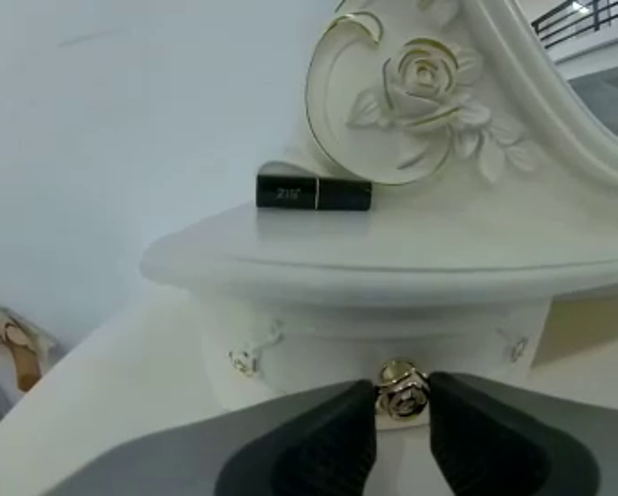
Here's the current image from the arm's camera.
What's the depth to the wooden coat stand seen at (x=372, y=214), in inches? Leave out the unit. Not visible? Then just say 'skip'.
skip
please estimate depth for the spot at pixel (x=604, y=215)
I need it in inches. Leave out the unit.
6.9
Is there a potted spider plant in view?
no
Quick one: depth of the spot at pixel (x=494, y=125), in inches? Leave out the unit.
6.7
